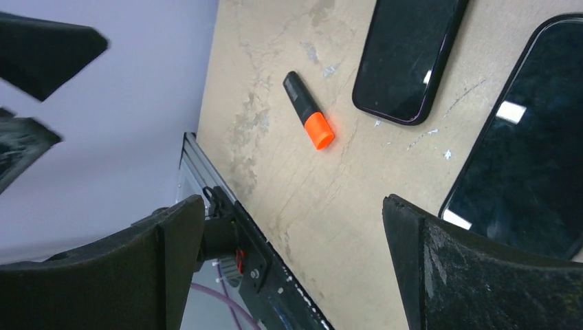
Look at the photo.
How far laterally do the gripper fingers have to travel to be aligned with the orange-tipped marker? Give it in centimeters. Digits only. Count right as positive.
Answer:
2.2
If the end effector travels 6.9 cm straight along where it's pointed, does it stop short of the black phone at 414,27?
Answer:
Yes.
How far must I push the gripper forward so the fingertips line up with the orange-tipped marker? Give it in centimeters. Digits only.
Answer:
15.1
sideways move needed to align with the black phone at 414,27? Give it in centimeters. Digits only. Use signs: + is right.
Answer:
9.3
